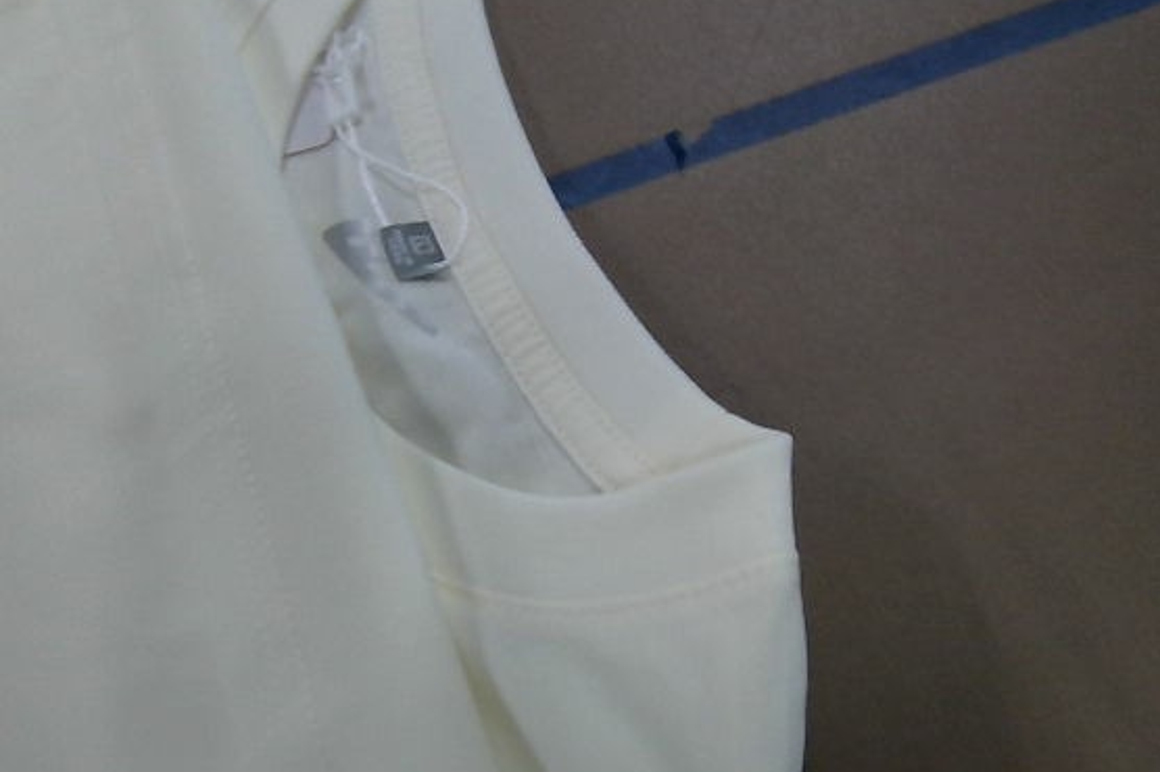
Do you know how wide the small grey label seen at (x=412, y=251) is, in m? Tell me briefly. Answer: I'd say 0.012 meters.
What's the camera depth reading for the small grey label seen at (x=412, y=251), in m? Tell me briefly. Answer: Maybe 0.228 meters.
